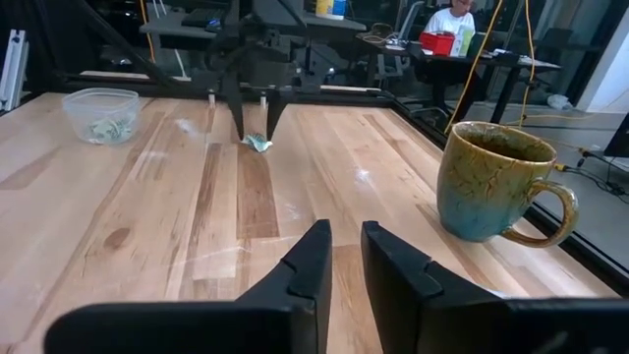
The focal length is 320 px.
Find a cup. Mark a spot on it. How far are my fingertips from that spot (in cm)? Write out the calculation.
Where the fingertips would meet: pixel (349, 233), depth ≈ 10.9 cm
Cup: pixel (498, 160), depth ≈ 28.7 cm
Ahead = object depth − fingertip depth = 28.7 − 10.9 = 17.8 cm
Right of the fingertips ≈ 15.2 cm
Down from the fingertips ≈ -3.5 cm
Distance = √(ahead² + right² + down²) = √(17.8² + 15.2² + (-3.5)²) = 23.7 cm
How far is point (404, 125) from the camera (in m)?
0.678
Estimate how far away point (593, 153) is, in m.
2.991
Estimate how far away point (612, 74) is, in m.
3.653
